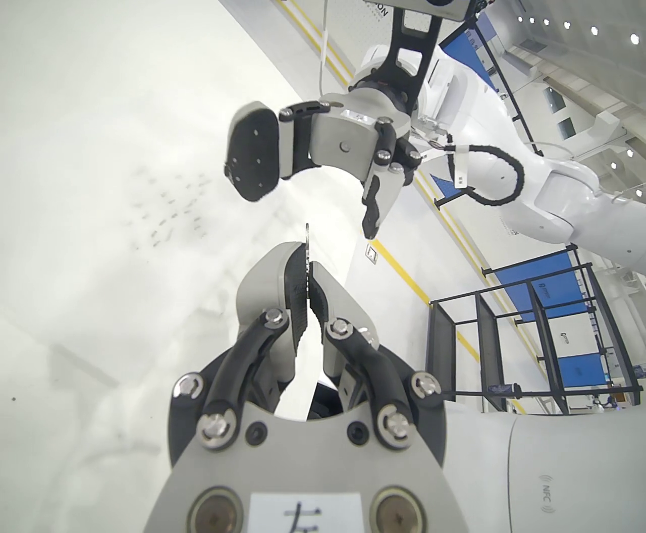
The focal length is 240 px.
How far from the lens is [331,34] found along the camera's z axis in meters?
2.38

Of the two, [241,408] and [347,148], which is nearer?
[241,408]

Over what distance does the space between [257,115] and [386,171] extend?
0.292ft

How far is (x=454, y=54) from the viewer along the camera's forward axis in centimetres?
214.4

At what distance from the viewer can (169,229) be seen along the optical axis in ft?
0.80

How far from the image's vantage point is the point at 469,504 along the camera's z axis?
0.27 metres

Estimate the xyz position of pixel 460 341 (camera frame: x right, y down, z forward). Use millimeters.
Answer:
(1553, 789, 2516)

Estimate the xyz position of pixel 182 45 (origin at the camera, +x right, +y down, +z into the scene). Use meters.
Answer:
(-0.187, -0.316, 0.320)

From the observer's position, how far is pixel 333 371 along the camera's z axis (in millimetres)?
86

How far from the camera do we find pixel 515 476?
0.27m

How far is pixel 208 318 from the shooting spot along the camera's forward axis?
0.814 ft

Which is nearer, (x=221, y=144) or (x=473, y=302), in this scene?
(x=221, y=144)

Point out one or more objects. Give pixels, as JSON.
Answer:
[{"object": "key", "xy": [308, 252]}]

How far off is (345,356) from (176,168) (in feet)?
0.94

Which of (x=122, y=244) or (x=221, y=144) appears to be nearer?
(x=122, y=244)

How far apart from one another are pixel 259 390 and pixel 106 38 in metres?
0.41

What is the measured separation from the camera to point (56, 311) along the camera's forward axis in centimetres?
17.0

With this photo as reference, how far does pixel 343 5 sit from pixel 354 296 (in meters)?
2.76
